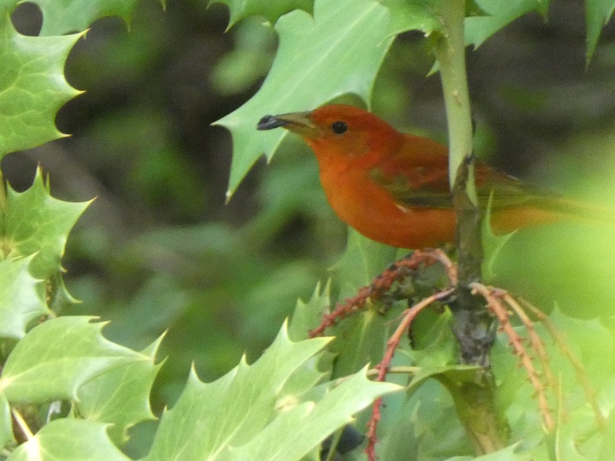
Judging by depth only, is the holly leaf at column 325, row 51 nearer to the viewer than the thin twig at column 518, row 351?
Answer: No.
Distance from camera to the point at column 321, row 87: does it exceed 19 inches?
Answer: Yes.
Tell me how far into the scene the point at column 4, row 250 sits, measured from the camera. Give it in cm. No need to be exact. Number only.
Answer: 77
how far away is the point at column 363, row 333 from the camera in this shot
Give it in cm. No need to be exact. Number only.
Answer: 80
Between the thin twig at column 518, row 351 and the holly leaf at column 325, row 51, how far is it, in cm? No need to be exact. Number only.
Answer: 21
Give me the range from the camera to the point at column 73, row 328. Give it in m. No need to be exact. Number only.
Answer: 0.68
